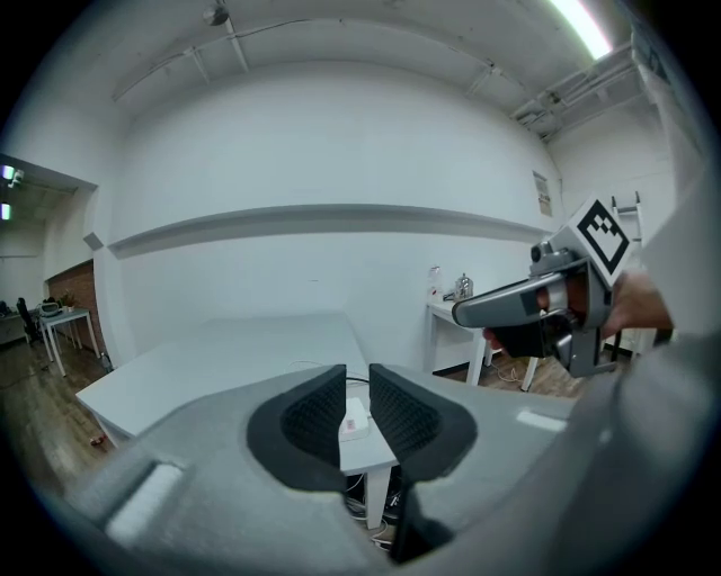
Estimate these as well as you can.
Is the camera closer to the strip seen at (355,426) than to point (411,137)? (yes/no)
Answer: Yes.
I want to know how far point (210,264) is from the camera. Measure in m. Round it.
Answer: About 1.07 metres.
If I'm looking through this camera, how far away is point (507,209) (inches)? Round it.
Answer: About 49 inches.
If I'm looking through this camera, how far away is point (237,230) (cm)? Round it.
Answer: About 108 centimetres.
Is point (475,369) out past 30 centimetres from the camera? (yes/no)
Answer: Yes.
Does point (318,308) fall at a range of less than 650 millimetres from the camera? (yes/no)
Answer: No.
